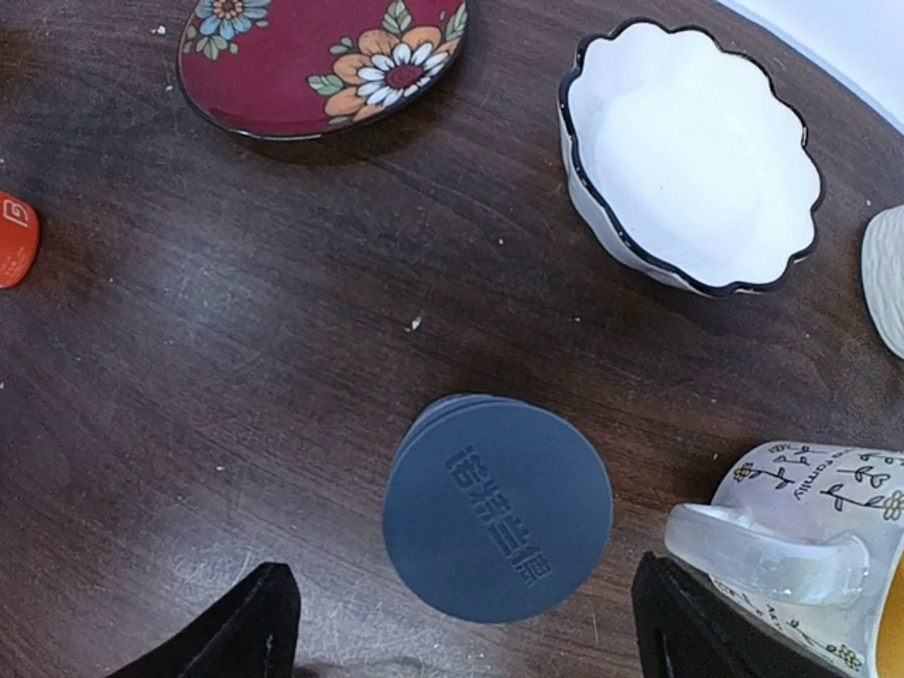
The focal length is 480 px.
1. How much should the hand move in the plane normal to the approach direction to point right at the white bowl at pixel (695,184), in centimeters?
11.7 to the right, 7.1 up
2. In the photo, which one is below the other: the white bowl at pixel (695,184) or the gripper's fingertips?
The gripper's fingertips.
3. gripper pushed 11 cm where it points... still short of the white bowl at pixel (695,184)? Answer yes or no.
Yes.
